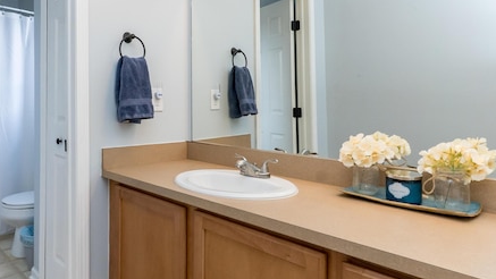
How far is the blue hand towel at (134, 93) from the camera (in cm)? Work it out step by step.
Endpoints: (130, 56), (136, 123)
Actual size: about 32.5 cm
Size in the image = sqrt((136 - 130)^2 + (123 - 56)^2) = 67 px
Focal length: about 360 px
Depth = focal length * actual size / size in the image = 360 * 32.5 / 67 = 174.6 cm
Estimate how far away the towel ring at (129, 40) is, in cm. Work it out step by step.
Endpoints: (118, 47), (146, 47)
Actual size: about 13.8 cm
Size in the image = 146 - 118 = 28 px
Depth = focal length * actual size / size in the image = 360 * 13.8 / 28 = 177.4 cm
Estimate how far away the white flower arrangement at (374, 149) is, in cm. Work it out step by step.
Endpoints: (338, 153), (410, 145)
Actual size: about 25.2 cm
Size in the image = sqrt((410 - 338)^2 + (153 - 145)^2) = 72 px
Depth = focal length * actual size / size in the image = 360 * 25.2 / 72 = 126.0 cm
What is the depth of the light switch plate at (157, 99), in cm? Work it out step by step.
Endpoints: (157, 86), (157, 112)
Actual size: about 14.0 cm
Size in the image = 112 - 86 = 26 px
Depth = focal length * actual size / size in the image = 360 * 14.0 / 26 = 193.8 cm
